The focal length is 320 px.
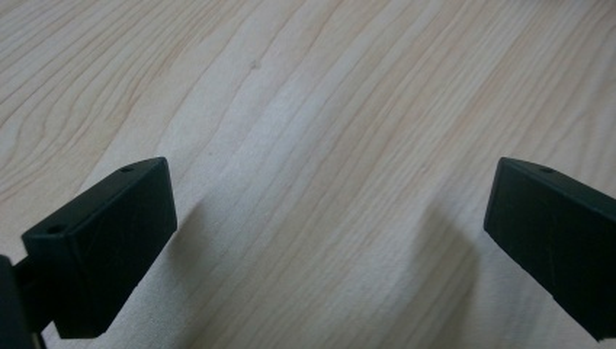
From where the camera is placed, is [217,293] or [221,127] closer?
[217,293]

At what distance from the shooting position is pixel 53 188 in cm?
10.2

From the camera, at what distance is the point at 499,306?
9.3cm

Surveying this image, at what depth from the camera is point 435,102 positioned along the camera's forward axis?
124 mm

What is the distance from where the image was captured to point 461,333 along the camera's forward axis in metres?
0.09

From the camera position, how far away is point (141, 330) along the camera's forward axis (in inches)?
3.43

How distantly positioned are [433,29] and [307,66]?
62 millimetres

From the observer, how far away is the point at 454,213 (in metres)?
0.10

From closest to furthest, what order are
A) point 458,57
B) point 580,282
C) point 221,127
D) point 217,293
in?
point 580,282 < point 217,293 < point 221,127 < point 458,57

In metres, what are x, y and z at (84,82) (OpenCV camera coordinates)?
(-0.084, -0.035, 0.119)

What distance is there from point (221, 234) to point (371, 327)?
2.06 inches

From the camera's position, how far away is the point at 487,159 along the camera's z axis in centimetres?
11.4

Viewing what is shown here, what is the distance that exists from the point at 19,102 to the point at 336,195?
0.393 ft

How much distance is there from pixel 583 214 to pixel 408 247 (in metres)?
0.05

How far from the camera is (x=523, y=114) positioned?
0.12 metres

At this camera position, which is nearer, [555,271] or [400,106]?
[555,271]

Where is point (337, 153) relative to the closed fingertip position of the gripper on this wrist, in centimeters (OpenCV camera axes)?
(0.0, -1.4, 0.0)

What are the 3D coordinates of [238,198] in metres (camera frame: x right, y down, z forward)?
(-0.022, 0.008, 0.103)

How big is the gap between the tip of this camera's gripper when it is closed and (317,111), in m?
0.03

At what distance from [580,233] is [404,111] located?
71 mm

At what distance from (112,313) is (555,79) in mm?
173

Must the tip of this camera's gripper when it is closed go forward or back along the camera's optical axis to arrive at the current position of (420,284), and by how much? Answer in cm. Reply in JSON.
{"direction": "back", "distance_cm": 1.7}

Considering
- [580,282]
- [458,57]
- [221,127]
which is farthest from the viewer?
[458,57]

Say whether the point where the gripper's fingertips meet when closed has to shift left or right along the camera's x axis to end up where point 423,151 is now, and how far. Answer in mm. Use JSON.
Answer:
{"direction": "right", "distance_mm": 32}

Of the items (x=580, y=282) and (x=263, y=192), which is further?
(x=263, y=192)

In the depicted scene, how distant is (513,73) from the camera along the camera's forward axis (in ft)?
0.43

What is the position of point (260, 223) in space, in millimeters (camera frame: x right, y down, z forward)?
(-15, 16, 100)
